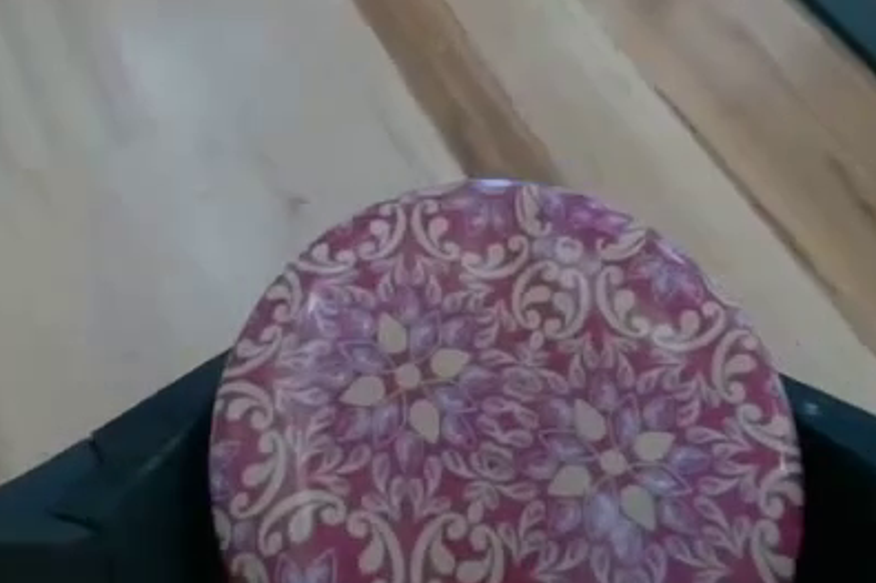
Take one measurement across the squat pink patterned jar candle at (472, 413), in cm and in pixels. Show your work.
True size ≈ 5.8 cm
Edges: (216, 413), (788, 413)
Size in pixels = 788 - 216 = 572 px
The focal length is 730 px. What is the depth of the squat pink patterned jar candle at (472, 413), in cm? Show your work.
Distance from the camera = focal length · true size / size in pixels = 730 · 5.8 / 572 = 7.4 cm
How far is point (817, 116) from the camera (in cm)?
14.8
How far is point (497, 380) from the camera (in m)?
0.074
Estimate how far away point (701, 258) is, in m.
0.132
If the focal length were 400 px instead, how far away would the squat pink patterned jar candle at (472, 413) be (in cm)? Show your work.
Distance from the camera = focal length · true size / size in pixels = 400 · 5.8 / 572 = 4.1 cm
